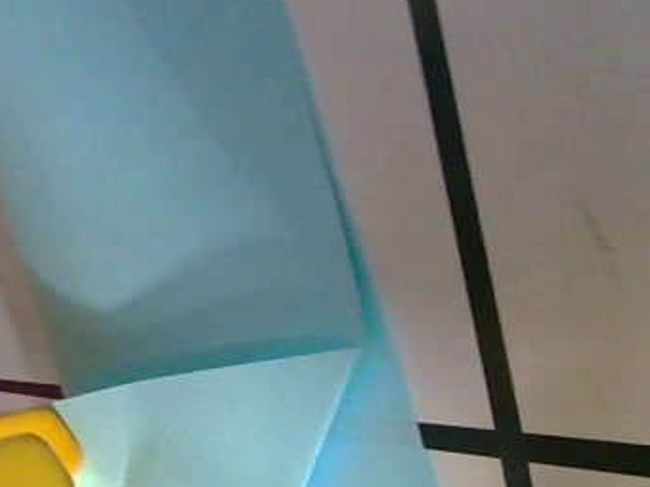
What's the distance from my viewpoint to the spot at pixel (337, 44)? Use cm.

10.3 cm

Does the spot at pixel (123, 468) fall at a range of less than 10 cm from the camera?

no

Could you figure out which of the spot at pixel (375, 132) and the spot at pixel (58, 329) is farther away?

the spot at pixel (58, 329)

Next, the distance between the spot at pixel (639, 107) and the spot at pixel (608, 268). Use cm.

1.7 cm

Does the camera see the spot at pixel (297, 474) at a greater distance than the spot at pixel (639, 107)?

yes

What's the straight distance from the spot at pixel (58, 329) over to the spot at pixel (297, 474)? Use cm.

7.8 cm

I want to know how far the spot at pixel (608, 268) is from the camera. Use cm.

8.6 cm

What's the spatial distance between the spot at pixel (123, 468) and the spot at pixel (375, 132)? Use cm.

10.5 cm

